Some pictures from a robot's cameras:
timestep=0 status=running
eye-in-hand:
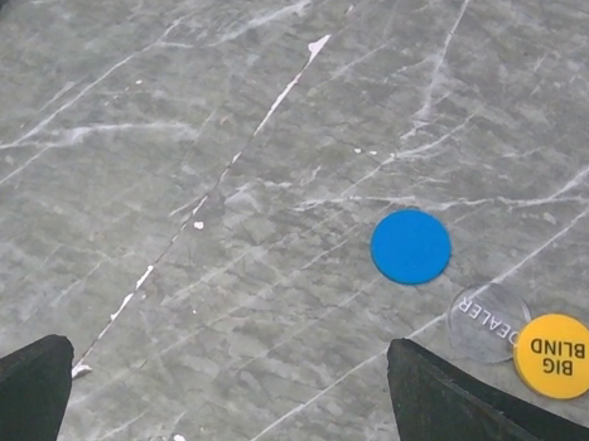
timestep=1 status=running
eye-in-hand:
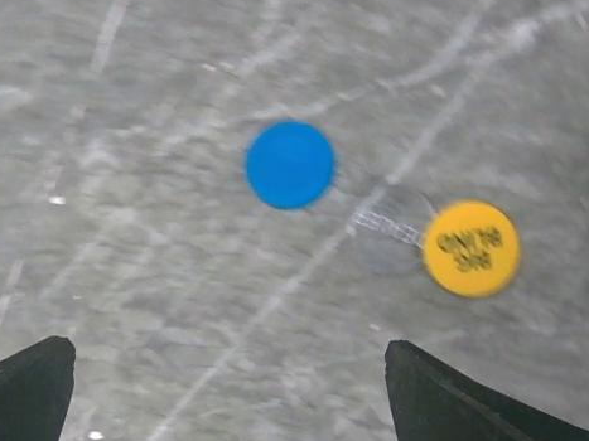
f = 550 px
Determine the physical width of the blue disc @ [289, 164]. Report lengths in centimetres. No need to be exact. 5 cm
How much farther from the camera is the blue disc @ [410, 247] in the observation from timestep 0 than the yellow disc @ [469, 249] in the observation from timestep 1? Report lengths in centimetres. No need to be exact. 7 cm
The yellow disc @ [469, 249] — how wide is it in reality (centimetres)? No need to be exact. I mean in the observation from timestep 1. 5 cm
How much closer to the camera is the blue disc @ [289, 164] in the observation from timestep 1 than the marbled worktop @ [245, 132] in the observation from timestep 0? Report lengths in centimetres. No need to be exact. 8 cm
